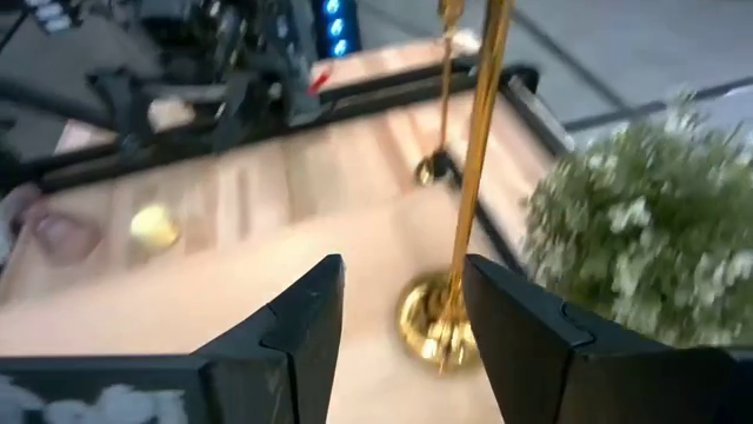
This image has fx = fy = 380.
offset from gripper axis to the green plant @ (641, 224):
right 14.3cm / down 2.8cm
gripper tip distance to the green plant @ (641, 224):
18.0cm
